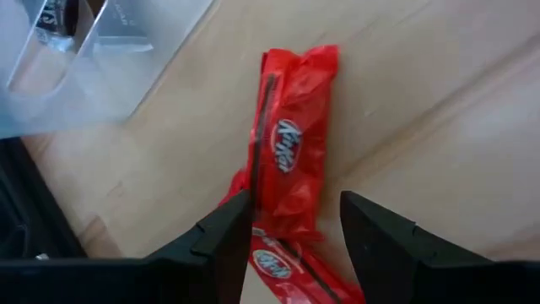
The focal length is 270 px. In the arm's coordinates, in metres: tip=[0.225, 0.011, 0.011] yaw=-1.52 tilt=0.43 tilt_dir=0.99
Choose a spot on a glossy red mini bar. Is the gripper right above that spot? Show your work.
Glossy red mini bar: pixel (290, 144)
Spot straight below the gripper: (299, 200)
Gap right in the picture ≈ -0.005 m
Gap up in the picture ≈ 0.023 m
Picture right, in the arm's axes = (cos(yaw), sin(yaw)) = (cos(-1.52), sin(-1.52)) = (0.051, -0.999)
Picture up, in the arm's axes = (-sin(yaw), cos(yaw)) = (0.999, 0.051)
Move = gap right * picture right + gap up * picture up = -0.005 * (0.051, -0.999) + 0.023 * (0.999, 0.051) = (0.023, 0.006) m
Goal = tip + move = (0.225, 0.011) + (0.023, 0.006) = (0.248, 0.017) m
Length of the move = sqrt(0.023^2 + 0.006^2) = 0.024 m
Lined up (within 0.02 m)? 0.024 >= 0.02, so no
